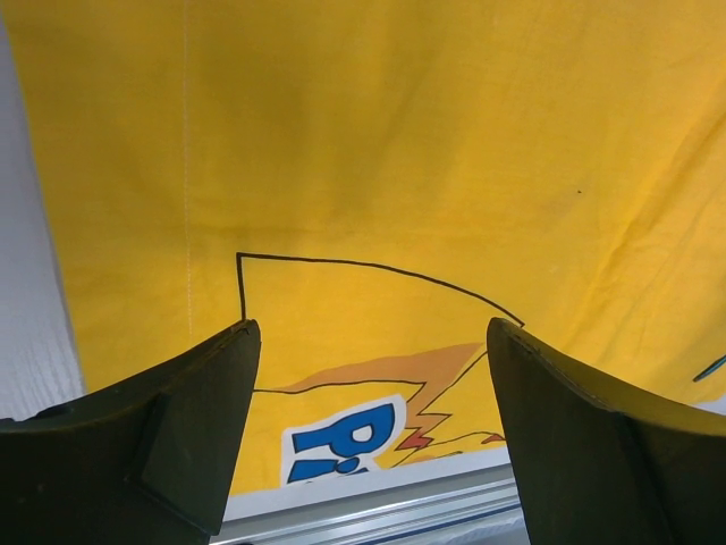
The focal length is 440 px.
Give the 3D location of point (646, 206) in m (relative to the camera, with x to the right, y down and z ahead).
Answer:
(0.145, -0.035, 0.229)

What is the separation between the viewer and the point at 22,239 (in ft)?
0.477

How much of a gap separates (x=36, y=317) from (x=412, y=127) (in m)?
0.157

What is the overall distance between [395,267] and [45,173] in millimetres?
134

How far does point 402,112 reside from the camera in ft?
0.518

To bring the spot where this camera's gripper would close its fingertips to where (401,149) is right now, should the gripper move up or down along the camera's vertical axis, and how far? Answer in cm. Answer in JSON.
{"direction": "up", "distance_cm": 6.6}

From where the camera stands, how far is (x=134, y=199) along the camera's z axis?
0.148m

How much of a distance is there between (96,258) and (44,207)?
24 mm

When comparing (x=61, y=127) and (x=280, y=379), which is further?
(x=280, y=379)

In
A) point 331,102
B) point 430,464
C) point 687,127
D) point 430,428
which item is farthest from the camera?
point 430,464

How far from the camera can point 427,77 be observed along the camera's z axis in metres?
0.152

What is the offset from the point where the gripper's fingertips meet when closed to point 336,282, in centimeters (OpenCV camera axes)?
(-1.5, -1.5, 4.9)

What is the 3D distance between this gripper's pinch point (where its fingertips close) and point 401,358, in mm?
104

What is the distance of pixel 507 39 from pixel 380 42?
0.153ft

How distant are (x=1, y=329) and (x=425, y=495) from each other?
13.38 inches

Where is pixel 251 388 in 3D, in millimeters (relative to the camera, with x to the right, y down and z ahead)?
(-38, 37, 142)

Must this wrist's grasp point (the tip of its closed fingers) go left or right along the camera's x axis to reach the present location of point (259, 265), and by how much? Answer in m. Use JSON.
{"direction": "left", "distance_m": 0.045}

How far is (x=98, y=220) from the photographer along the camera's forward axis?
0.149 m

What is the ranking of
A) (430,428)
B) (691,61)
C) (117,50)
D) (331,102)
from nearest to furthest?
(117,50) → (331,102) → (691,61) → (430,428)

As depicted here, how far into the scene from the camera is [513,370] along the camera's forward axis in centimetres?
12.1

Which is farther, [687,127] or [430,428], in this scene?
[430,428]

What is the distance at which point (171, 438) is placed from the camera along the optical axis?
0.282 ft

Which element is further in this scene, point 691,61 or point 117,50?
point 691,61

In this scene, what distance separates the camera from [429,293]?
22.2 centimetres

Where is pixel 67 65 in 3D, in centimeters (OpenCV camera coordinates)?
(-8.3, -5.7, 12.0)

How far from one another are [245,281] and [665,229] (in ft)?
0.749

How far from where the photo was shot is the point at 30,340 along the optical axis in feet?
0.558
